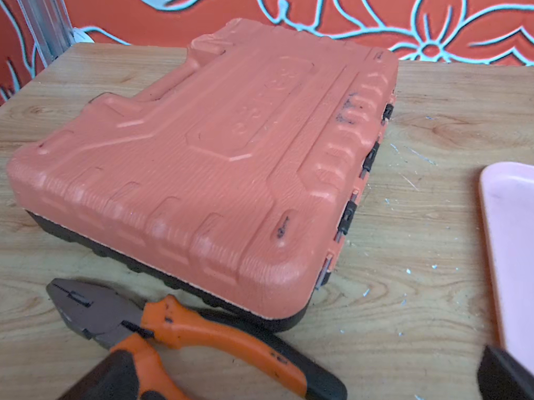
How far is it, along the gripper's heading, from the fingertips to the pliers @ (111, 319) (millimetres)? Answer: Close to 68 mm.
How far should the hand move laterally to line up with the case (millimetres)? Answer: Should be 56 mm to the left.
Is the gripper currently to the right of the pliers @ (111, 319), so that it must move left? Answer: yes
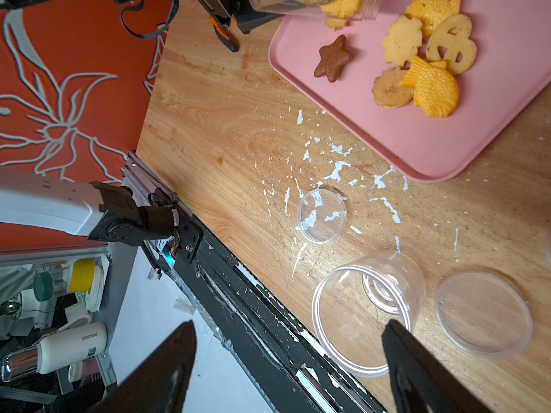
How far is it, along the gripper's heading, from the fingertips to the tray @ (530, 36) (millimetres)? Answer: Close to 171 mm.
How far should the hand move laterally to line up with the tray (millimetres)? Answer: Should be 201 mm to the right.
